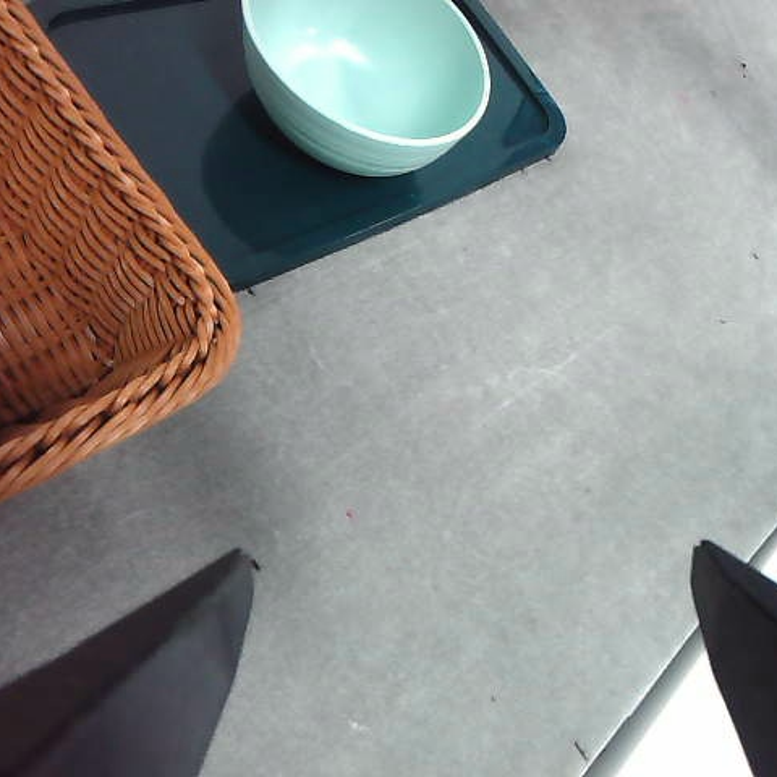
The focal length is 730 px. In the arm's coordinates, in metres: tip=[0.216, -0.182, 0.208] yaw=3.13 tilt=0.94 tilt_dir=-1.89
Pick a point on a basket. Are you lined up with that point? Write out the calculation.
Basket: pixel (93, 292)
Where the gripper would land if it went straight down: (287, 702)
Offset right in the image ≈ -0.096 m
Offset up in the image ≈ 0.136 m
Image right, in the arm's axes = (cos(yaw), sin(yaw)) = (cos(3.13), sin(3.13)) = (-1.000, 0.012)
Image up, in the arm's axes = (-sin(yaw), cos(yaw)) = (-0.012, -1.000)
Move = offset right * image right + offset up * image up = -0.096 * (-1.000, 0.012) + 0.136 * (-0.012, -1.000) = (0.094, -0.137) m
Goal = tip + move = (0.216, -0.182) + (0.094, -0.137) = (0.310, -0.319) m
Length of the move = sqrt(0.094^2 + (-0.137)^2) = 0.166 m
Lined up (within 0.02 m)? 0.166 >= 0.02, so no
